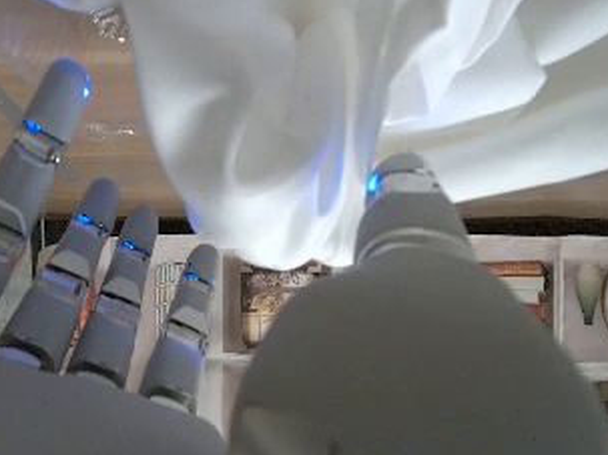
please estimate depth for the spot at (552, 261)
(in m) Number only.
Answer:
0.80
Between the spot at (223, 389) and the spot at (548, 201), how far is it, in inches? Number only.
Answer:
20
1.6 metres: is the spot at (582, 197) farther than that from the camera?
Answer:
No.
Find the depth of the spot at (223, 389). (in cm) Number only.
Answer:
67
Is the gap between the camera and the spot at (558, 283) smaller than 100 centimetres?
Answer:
Yes.
